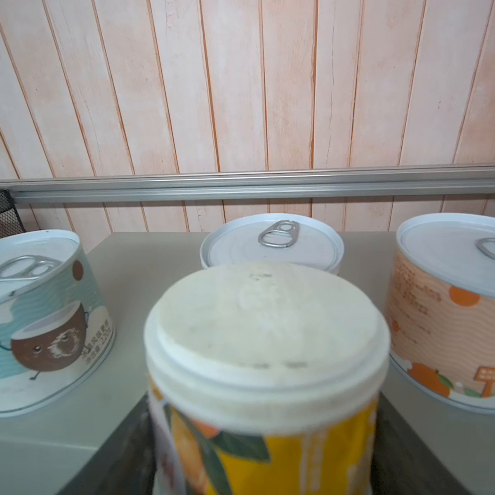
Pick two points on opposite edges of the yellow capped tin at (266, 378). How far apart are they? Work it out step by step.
Real size ≈ 5.4 cm
Endpoints: (149, 378), (384, 378)
Size in pixels = 384 - 149 = 235 px
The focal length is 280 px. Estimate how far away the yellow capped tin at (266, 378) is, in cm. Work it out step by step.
Depth = focal length × real size / size in pixels = 280 × 5.4 / 235 = 6.4 cm
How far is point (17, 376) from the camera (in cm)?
13.3
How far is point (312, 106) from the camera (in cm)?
36.9
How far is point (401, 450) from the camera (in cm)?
6.8
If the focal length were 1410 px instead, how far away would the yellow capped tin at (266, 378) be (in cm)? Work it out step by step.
Depth = focal length × real size / size in pixels = 1410 × 5.4 / 235 = 32.4 cm
